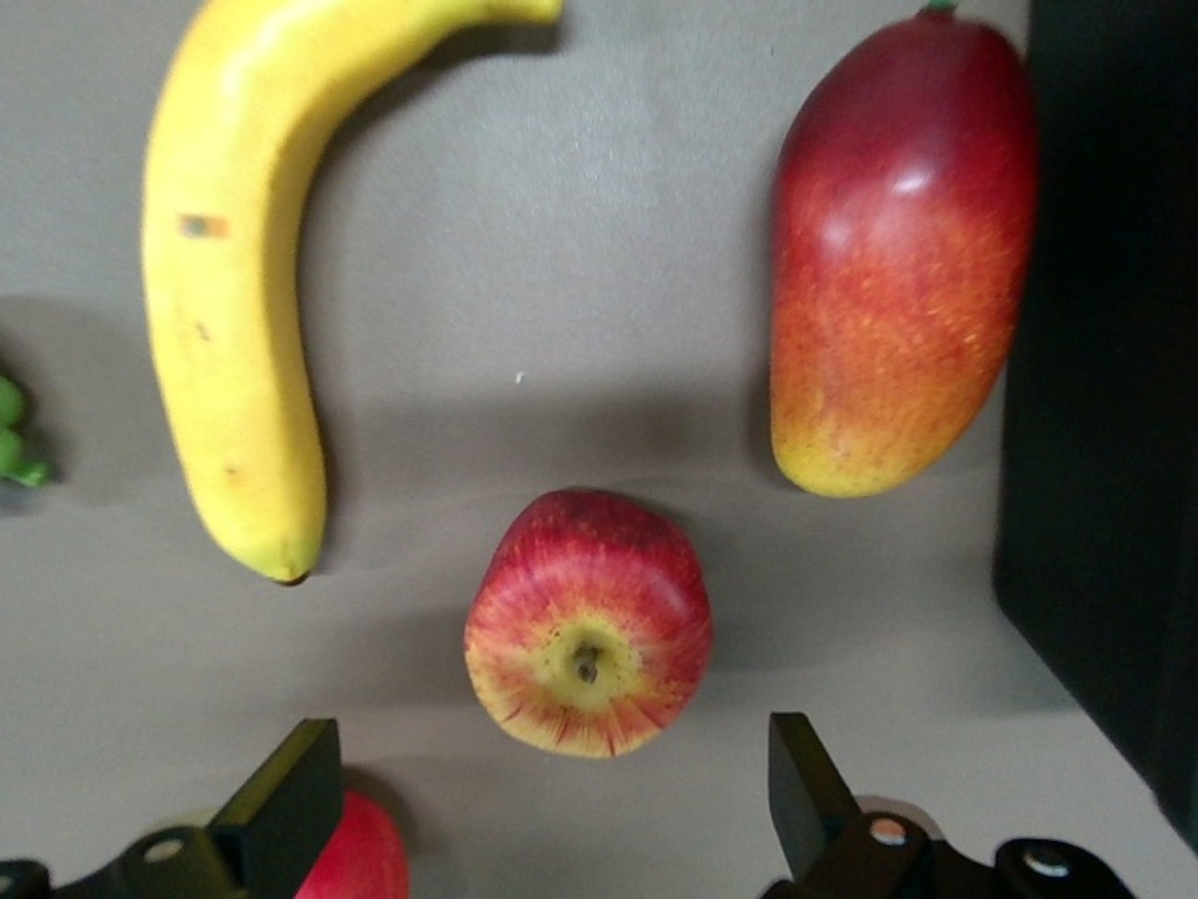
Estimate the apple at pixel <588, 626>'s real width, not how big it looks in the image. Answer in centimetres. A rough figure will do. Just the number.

6

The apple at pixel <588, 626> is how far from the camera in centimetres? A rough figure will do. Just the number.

18

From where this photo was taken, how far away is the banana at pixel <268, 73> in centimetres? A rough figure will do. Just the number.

18

